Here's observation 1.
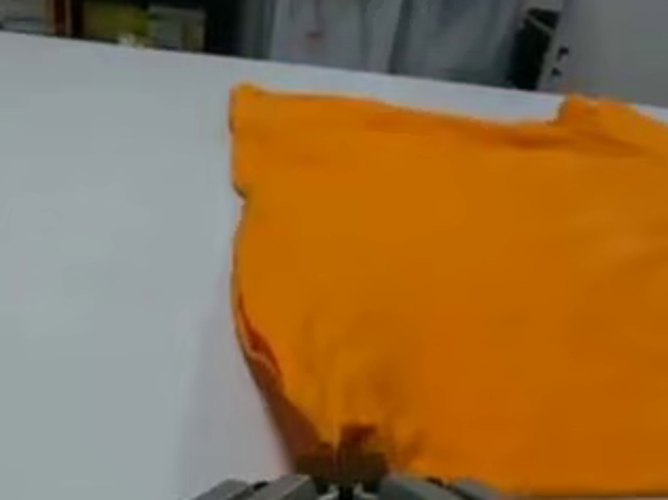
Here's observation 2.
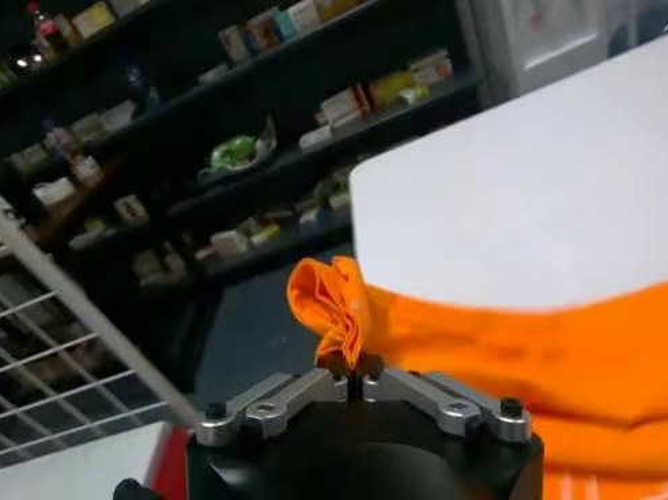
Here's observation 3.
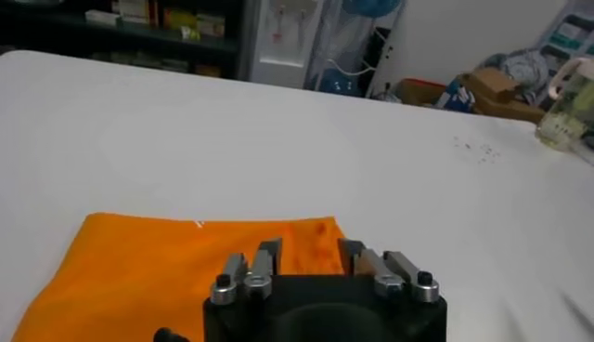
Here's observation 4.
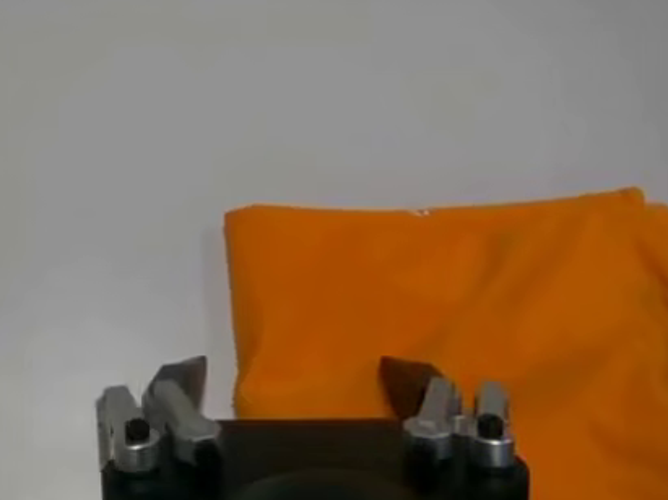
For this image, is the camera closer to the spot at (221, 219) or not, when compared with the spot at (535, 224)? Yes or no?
Yes.
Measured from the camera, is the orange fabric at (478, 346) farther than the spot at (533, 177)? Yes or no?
No.
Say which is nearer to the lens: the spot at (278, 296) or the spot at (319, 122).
Should be the spot at (278, 296).
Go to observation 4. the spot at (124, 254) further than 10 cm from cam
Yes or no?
Yes.
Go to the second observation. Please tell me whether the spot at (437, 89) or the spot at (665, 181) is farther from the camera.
The spot at (437, 89), I'd say.
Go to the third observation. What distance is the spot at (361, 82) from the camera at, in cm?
Roughly 194.4 cm.
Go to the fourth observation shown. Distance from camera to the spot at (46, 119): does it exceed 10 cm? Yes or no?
Yes.
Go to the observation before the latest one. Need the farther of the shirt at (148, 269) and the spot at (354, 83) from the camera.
The spot at (354, 83) is further away.
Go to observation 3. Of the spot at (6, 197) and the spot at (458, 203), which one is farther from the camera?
It would be the spot at (458, 203).
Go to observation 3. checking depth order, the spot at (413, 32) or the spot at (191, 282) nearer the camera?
The spot at (191, 282) is closer.
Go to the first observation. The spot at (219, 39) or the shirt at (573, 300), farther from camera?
The spot at (219, 39) is the more distant one.
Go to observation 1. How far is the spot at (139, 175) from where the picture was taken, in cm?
Close to 45.0 cm.
